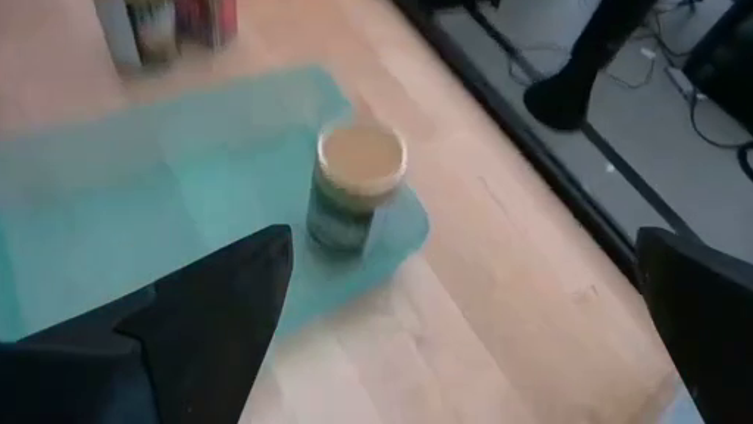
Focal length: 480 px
After a 4 inches push forward along its pointing axis, is the end effector still shy of the teal tray near column 94, row 203?
yes

